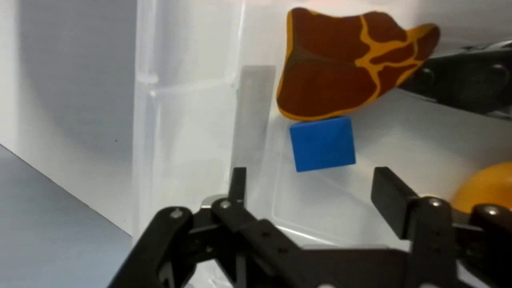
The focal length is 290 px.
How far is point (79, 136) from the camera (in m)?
0.307
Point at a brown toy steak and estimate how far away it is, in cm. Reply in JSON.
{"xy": [328, 70], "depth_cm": 17.2}
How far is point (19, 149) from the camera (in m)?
0.353
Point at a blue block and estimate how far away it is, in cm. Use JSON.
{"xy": [323, 145], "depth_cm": 18.0}
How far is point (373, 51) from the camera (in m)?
0.162
